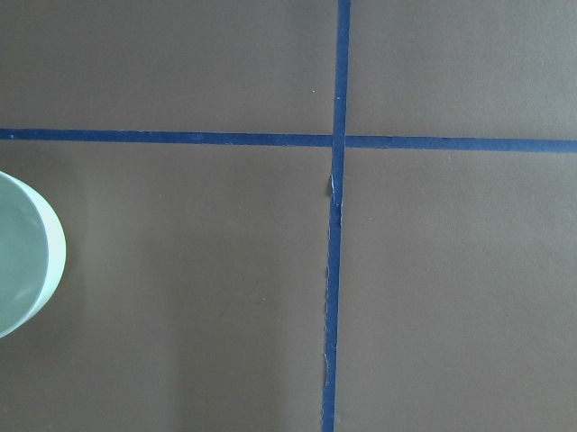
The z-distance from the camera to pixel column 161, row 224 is 36 cm.
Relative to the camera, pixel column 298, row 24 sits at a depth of 35 cm.
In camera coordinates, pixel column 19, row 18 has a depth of 37 cm.
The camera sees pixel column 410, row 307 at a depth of 34 cm.
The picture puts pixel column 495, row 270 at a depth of 34 cm.
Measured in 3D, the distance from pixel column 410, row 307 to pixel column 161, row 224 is 22 cm.
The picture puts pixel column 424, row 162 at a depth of 34 cm.
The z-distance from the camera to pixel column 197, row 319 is 35 cm.
